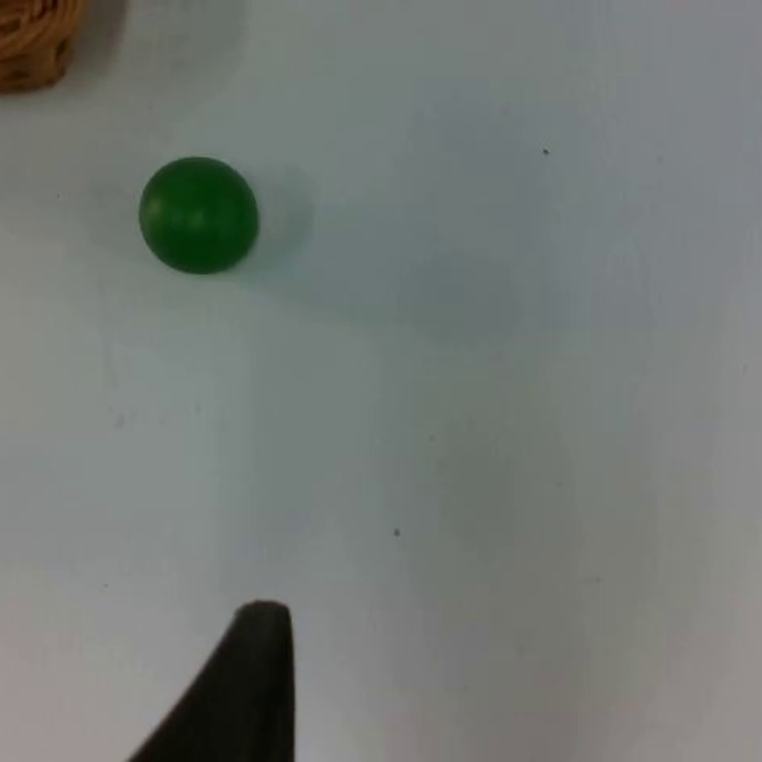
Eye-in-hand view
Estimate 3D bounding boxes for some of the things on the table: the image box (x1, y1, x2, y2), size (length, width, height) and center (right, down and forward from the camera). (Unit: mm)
1. green ball: [140, 157, 259, 275], [43, 37, 38], [-69, -59, 372] mm

